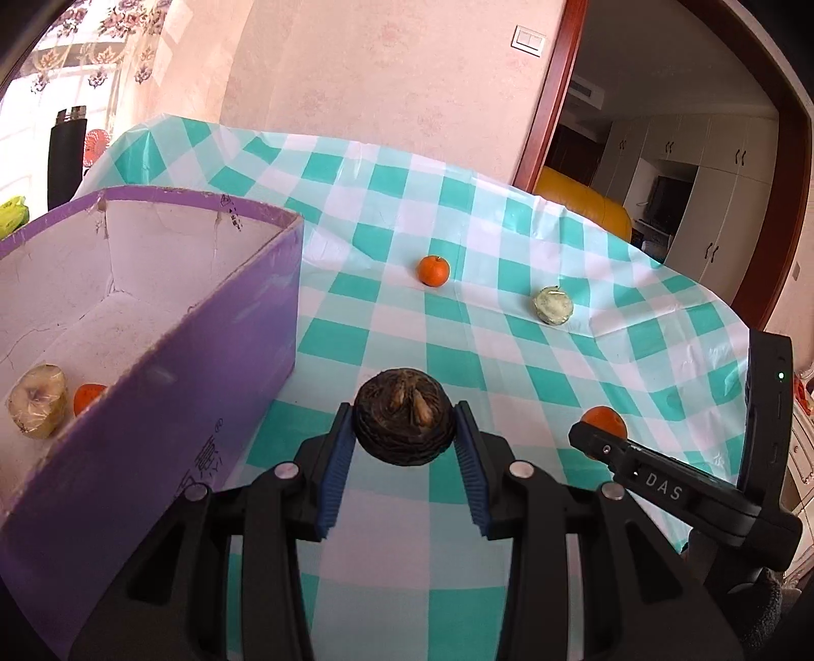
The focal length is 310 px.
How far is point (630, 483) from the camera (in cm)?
11.1
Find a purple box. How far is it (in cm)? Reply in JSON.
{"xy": [162, 297], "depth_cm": 23.1}
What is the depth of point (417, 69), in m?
0.641
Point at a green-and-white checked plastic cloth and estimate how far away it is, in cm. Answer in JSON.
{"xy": [405, 581], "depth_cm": 12.7}
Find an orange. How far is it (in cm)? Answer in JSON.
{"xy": [433, 269], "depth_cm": 41.5}
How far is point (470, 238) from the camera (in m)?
0.468
